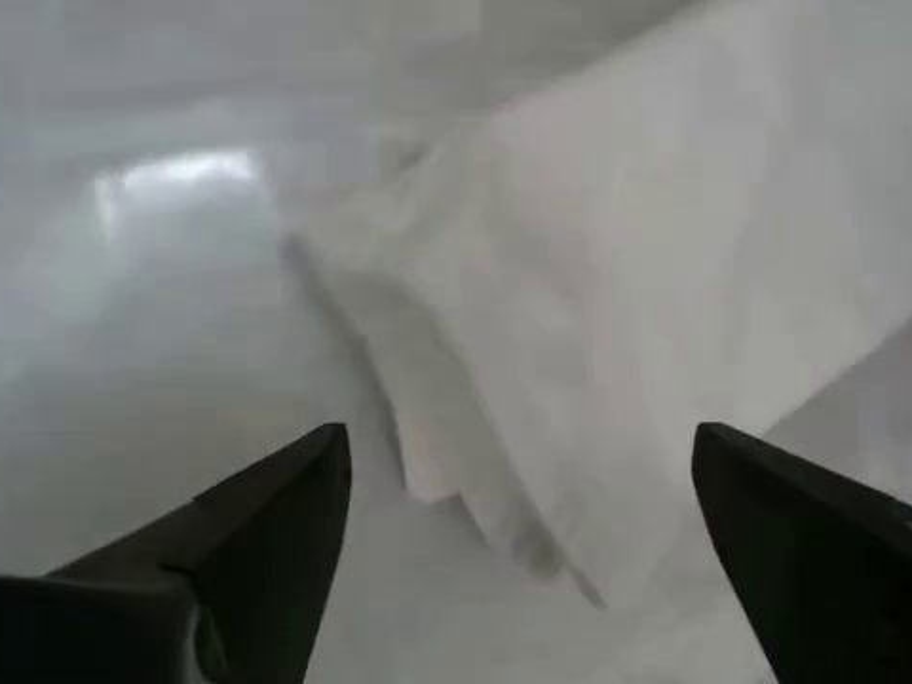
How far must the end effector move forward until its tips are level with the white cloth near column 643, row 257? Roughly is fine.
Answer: Approximately 11 centimeters
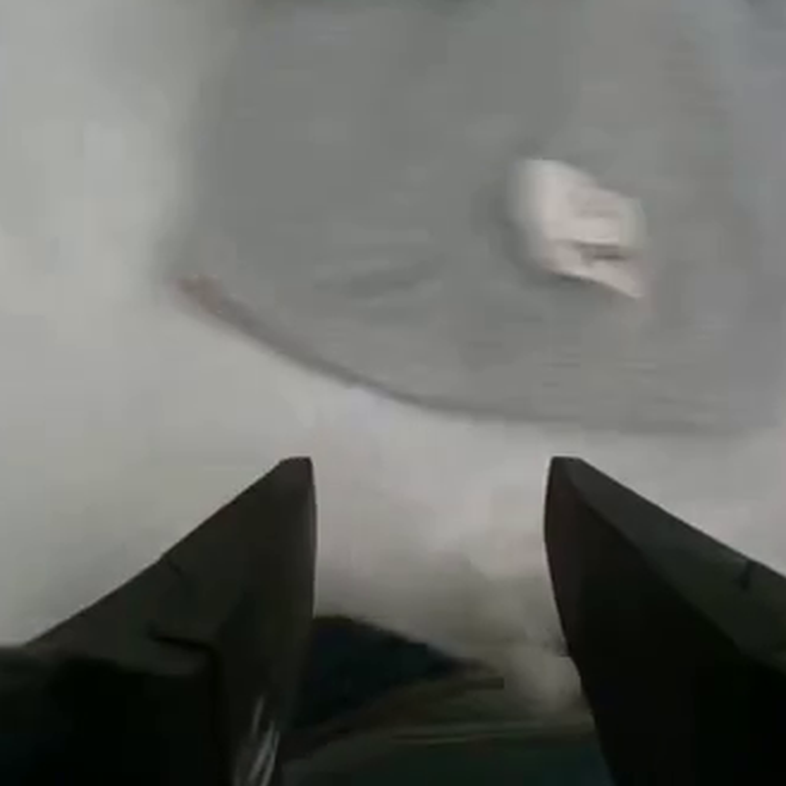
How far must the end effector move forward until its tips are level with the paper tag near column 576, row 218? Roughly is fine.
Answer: Approximately 16 centimeters
